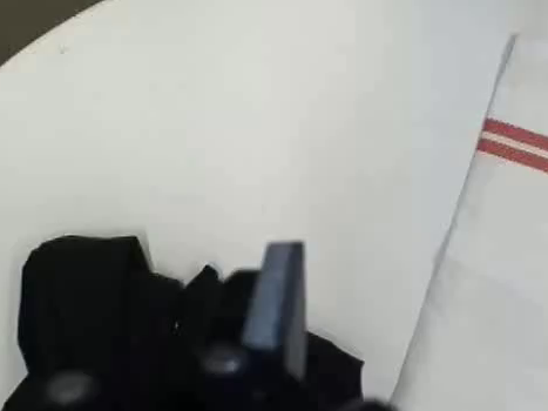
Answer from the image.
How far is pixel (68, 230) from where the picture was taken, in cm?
About 67.0 cm from the camera.
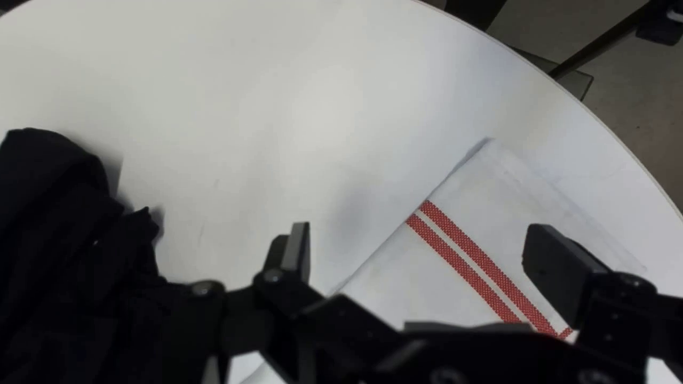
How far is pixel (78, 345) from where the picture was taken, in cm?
About 29.4 cm from the camera.
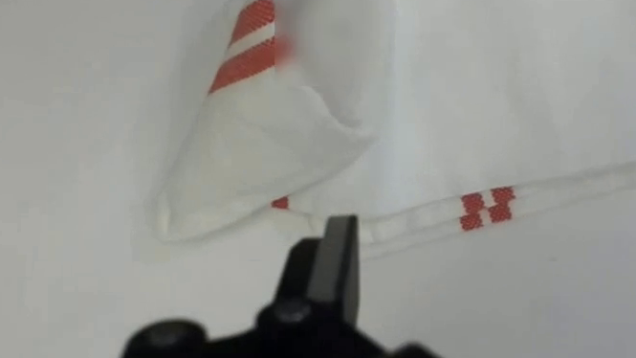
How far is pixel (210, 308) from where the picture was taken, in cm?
About 38.2 cm from the camera.
